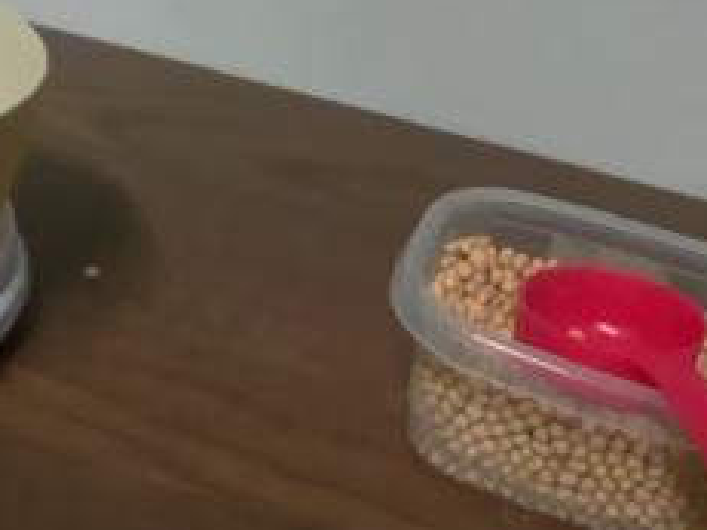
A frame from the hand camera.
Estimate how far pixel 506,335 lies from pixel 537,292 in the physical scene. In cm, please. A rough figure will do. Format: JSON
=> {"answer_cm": 3}
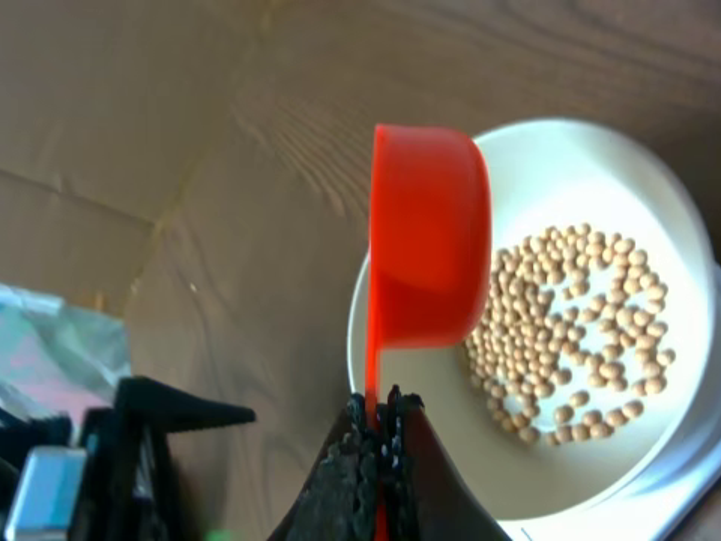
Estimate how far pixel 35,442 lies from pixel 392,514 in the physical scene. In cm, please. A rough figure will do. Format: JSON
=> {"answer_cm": 25}
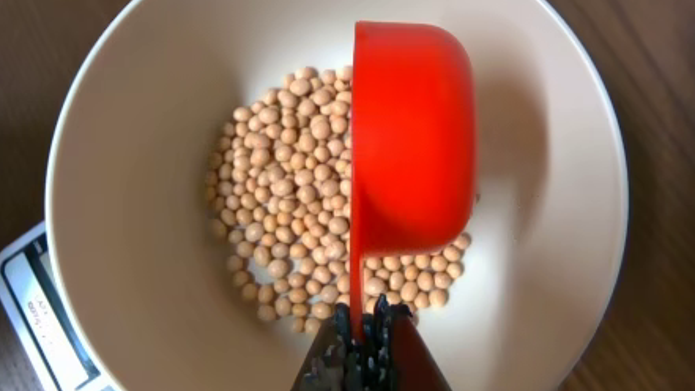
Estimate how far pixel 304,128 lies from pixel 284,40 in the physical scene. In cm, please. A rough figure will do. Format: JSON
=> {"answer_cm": 4}
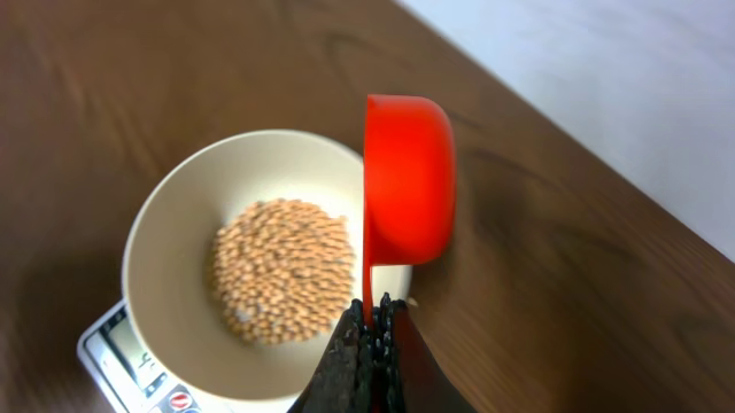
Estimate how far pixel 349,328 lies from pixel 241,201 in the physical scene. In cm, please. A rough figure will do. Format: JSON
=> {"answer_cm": 23}
